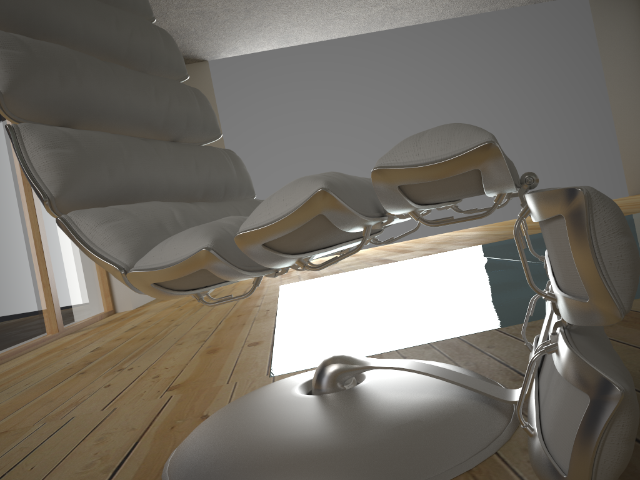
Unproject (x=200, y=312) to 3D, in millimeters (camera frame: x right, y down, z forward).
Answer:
(-647, 480, 2994)

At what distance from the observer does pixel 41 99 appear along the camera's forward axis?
776 mm

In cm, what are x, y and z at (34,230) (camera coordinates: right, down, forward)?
(-159, 4, 309)

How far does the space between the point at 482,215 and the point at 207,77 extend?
20.0 feet

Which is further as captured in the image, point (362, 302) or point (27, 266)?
point (27, 266)

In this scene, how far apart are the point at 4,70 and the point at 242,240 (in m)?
0.42

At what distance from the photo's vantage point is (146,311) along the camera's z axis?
3.72 metres

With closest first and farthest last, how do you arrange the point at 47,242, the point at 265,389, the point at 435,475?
the point at 435,475 < the point at 265,389 < the point at 47,242

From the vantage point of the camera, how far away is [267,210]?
0.60 metres

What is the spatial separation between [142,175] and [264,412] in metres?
0.40

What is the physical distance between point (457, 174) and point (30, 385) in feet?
5.67

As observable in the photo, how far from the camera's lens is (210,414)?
1064 millimetres

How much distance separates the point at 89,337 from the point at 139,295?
158 cm

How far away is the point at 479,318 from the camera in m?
1.45

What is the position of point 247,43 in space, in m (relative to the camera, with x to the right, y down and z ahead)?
(-0.79, -1.95, 5.99)

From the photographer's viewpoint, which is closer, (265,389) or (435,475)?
(435,475)

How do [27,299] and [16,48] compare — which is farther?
[27,299]

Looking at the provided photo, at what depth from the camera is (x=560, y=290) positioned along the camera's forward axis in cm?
56

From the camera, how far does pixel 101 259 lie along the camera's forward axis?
0.67m

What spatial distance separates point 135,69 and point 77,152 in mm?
435

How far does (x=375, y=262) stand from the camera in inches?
158

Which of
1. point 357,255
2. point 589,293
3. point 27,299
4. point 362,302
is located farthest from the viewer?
point 357,255

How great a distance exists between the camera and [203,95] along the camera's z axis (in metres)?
1.19
